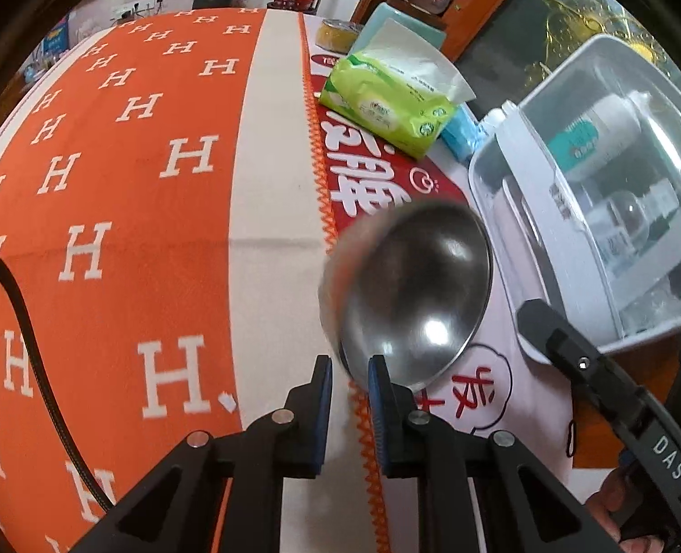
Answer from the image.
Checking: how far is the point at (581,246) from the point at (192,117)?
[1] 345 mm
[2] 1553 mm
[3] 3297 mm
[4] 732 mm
1
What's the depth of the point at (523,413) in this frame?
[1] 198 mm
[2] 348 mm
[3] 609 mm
1
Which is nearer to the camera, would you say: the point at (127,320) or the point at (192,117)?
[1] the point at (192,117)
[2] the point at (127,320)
2
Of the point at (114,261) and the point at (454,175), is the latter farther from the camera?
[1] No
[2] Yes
2
